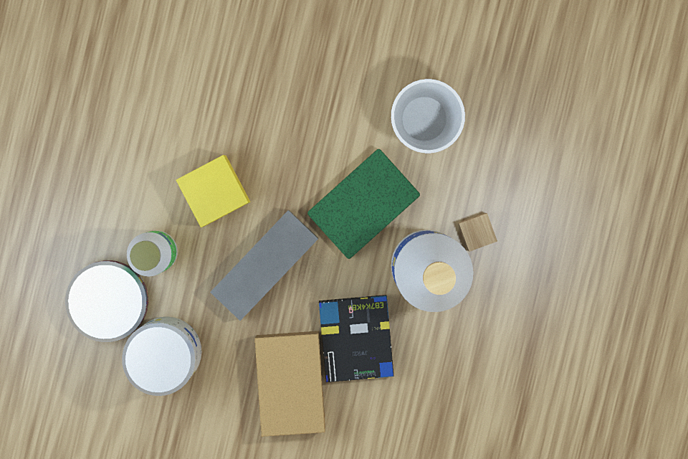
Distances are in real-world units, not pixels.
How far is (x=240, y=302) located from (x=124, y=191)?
174 millimetres

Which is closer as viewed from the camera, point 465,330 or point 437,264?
point 437,264

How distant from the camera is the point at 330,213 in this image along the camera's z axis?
2.248 metres

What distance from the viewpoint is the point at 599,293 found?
2.277 m

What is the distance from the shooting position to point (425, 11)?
7.448 ft

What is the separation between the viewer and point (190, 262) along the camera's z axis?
7.468 ft

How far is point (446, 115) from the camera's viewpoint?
2263 millimetres

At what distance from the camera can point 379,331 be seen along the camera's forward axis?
224.9 cm

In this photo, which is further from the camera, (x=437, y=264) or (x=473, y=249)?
(x=473, y=249)

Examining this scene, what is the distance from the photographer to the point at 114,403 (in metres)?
2.279

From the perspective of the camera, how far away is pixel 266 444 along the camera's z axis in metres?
2.281

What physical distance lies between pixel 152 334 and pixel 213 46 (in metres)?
0.322

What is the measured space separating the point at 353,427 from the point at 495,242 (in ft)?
0.817

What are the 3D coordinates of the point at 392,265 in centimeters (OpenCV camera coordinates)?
(5.0, 3.7, 221.9)

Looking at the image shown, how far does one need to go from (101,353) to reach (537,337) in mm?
463

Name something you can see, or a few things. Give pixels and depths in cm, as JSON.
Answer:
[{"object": "can", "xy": [107, 300], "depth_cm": 224.2}, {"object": "block", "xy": [477, 232], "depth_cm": 224.4}]

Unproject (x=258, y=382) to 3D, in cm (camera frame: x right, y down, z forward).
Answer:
(-8.9, 15.9, 223.3)

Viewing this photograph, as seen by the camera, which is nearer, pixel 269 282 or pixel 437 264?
pixel 437 264
